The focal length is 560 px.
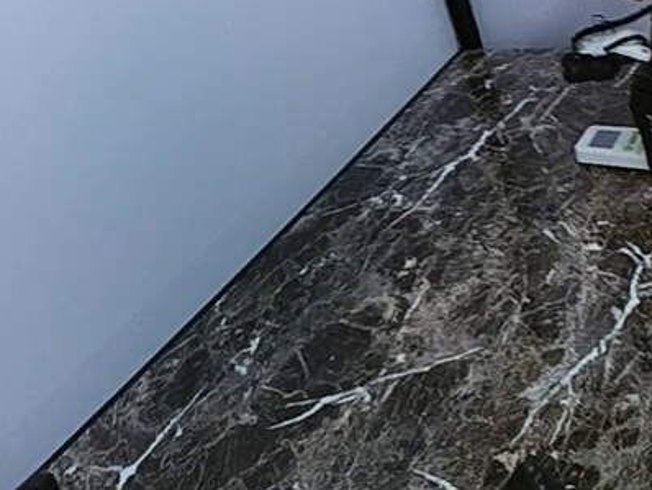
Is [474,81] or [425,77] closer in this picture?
[474,81]

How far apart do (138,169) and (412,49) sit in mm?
466

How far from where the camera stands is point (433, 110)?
2.353ft

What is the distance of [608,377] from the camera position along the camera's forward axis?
0.340 m

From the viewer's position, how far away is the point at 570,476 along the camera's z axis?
11.84 inches

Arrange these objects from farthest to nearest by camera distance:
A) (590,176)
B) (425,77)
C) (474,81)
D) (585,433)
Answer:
(425,77) > (474,81) > (590,176) > (585,433)

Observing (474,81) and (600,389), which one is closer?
(600,389)

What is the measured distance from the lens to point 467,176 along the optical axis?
0.579 metres

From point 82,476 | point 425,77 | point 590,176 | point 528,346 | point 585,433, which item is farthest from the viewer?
point 425,77

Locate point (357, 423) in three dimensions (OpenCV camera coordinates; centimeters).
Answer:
(2.4, 12.9, 39.5)

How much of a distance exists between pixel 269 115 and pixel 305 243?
15.5 cm

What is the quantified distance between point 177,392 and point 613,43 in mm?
502

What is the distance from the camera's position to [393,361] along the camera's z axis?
1.402ft

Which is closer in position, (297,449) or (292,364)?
(297,449)

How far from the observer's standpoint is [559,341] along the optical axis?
38.0cm

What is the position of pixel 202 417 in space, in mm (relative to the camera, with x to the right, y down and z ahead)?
(-102, 146, 452)

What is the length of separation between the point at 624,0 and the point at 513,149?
348 millimetres

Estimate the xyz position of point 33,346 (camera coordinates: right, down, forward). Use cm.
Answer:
(-27.0, 9.9, 47.0)

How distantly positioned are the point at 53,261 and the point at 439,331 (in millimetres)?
345

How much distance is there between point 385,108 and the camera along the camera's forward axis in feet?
2.515

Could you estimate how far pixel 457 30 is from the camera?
0.873m

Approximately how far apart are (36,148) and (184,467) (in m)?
0.302

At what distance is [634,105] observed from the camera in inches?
16.38
